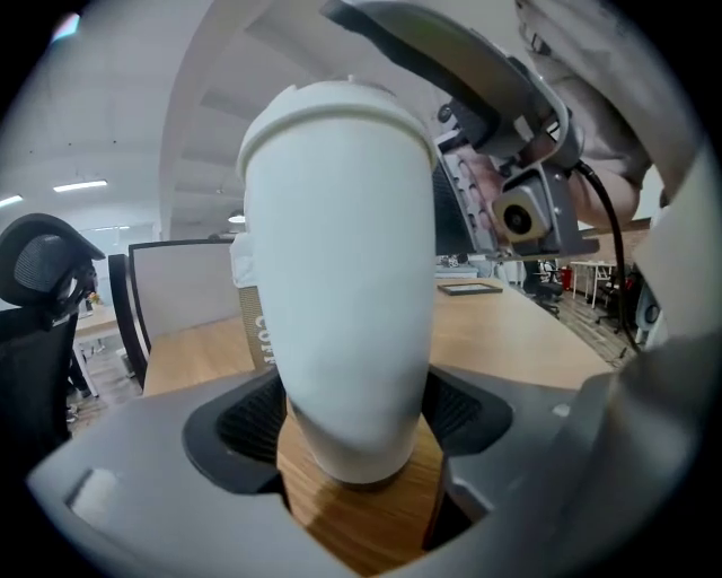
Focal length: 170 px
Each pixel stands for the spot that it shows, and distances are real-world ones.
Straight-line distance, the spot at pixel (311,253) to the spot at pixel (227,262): 55.9 cm.
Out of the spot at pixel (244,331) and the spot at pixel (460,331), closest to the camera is the spot at pixel (460,331).
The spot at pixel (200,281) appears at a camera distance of 40.1 cm.
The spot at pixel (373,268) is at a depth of 8.3 cm.
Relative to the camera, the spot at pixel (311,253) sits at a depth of 8.5 cm.
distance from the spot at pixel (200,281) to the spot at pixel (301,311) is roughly 53.4 cm
